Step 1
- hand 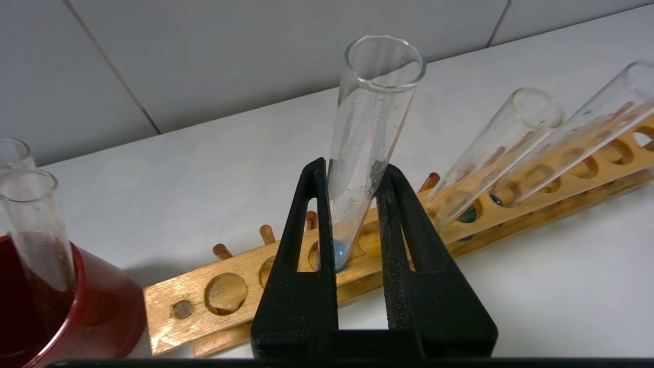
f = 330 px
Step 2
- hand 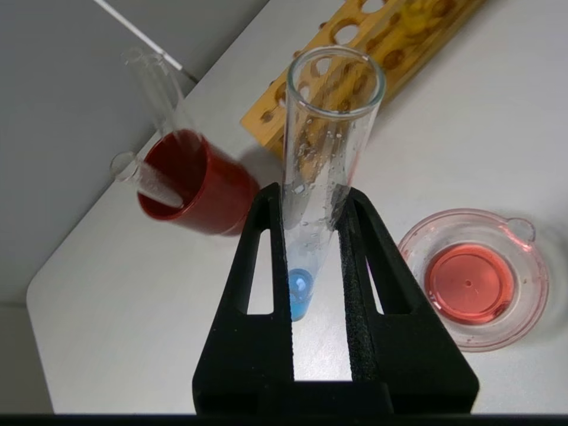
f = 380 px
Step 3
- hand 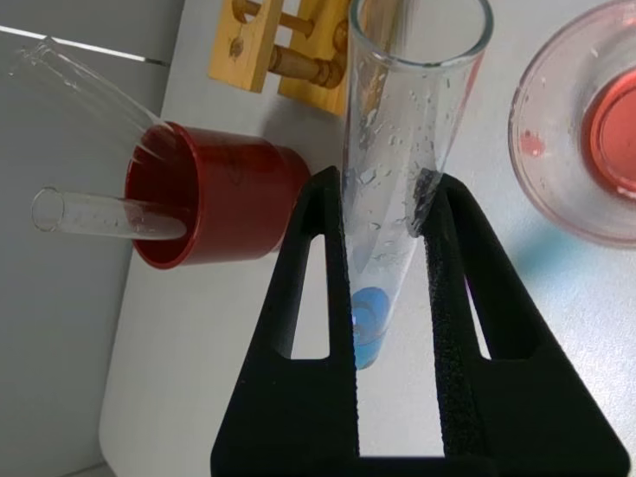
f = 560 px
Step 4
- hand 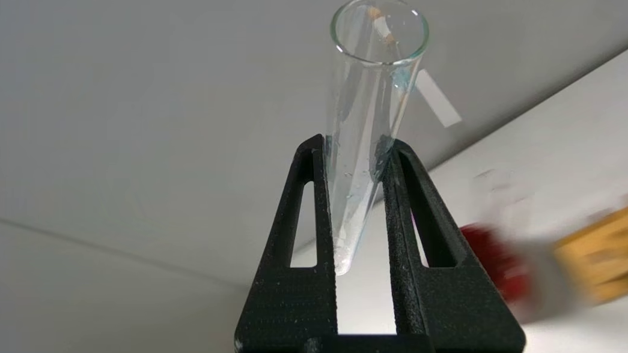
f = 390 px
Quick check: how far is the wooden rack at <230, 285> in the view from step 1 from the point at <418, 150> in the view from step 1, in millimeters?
222 mm
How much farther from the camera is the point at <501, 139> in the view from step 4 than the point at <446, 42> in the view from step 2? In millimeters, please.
145 mm
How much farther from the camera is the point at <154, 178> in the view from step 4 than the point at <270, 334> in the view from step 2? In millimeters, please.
345 mm
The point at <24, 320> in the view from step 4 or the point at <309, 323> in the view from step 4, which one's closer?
the point at <309, 323> in the view from step 4
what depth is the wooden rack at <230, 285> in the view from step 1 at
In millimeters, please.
179 mm
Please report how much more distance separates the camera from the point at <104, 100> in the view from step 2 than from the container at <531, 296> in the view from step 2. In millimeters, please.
173 mm
